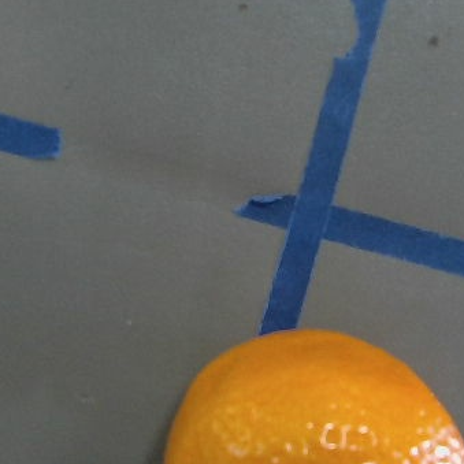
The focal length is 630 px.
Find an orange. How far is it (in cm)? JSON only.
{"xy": [300, 412], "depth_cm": 12.8}
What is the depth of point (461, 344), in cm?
17.8
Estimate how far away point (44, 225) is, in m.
0.18
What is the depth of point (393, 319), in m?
0.18
